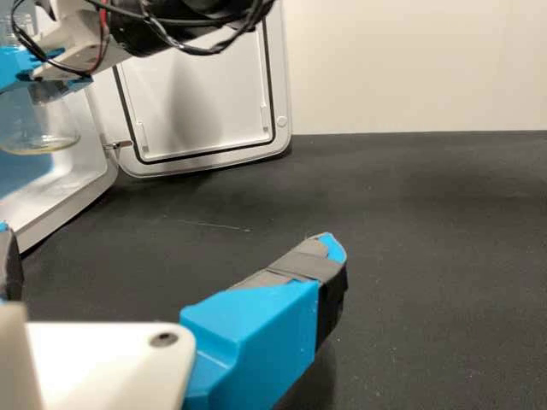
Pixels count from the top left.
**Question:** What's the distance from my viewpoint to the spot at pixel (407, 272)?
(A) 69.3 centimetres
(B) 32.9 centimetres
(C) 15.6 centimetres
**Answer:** B

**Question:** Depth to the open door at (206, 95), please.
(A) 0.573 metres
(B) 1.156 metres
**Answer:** A

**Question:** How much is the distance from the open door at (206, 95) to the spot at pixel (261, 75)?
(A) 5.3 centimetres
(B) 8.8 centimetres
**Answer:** B

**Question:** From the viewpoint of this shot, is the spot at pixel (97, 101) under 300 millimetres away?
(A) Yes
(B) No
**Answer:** B

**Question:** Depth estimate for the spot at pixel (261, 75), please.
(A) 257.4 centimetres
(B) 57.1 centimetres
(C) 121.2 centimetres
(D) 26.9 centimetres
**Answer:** B

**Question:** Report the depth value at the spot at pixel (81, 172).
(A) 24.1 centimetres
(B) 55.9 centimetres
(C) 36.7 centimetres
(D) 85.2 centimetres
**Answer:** B

